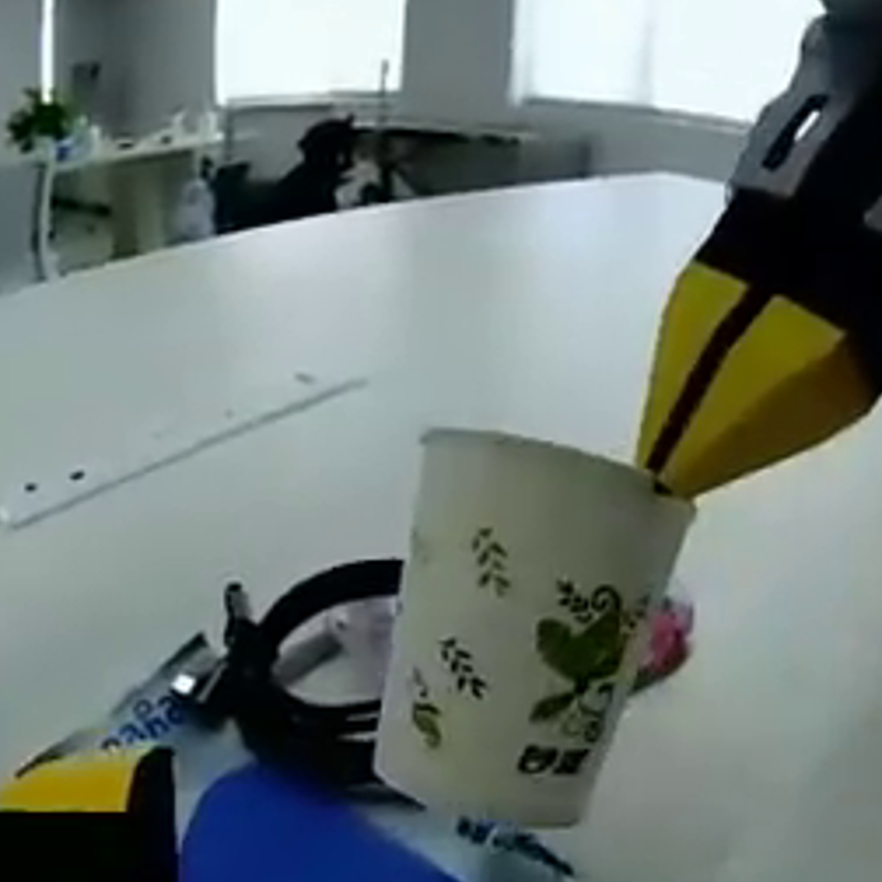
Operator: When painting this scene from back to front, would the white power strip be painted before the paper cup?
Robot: yes
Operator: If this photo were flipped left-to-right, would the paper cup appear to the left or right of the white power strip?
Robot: left
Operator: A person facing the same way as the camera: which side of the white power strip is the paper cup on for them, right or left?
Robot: right
